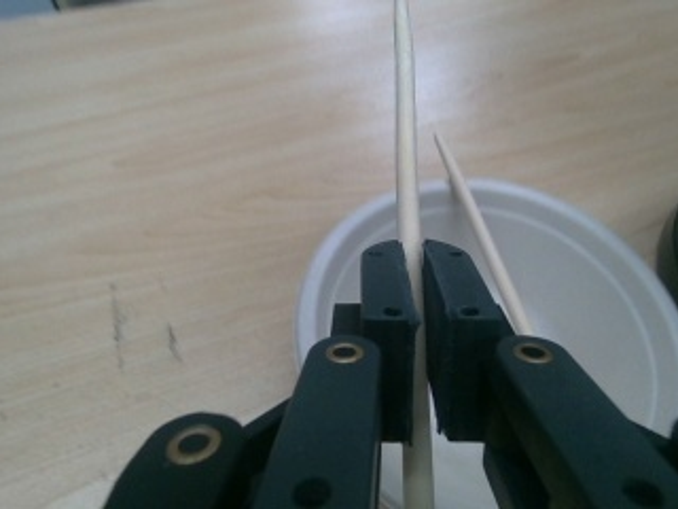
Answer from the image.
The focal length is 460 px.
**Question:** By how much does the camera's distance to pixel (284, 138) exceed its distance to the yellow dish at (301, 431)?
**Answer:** no yellow dish in this image

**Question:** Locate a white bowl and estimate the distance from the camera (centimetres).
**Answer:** (592, 276), 18.5 cm

